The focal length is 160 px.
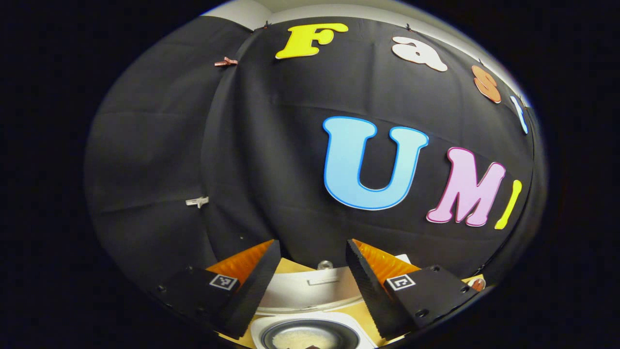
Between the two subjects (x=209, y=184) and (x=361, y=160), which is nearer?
(x=361, y=160)

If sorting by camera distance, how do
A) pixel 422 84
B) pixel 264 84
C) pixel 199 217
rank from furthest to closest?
pixel 199 217 → pixel 264 84 → pixel 422 84

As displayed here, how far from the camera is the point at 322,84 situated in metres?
0.410

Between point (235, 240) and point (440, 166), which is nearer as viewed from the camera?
point (440, 166)

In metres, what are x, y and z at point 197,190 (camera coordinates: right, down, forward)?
(-0.485, 0.060, 0.525)

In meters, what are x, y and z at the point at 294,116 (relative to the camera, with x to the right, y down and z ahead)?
(-0.055, -0.226, 0.457)

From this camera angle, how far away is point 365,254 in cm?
11.8

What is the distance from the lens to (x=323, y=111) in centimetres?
42.8

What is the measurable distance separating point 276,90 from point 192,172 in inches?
19.23

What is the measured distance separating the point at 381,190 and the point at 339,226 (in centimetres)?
18.2

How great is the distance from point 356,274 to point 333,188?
0.353m

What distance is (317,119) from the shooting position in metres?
0.438

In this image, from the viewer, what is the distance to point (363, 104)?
38.9cm

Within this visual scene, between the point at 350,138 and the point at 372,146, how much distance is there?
67 mm

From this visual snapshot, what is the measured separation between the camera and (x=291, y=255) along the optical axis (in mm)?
533

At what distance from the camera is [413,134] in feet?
1.176

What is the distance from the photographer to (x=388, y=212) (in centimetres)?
40.8

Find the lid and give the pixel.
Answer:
[310,291]
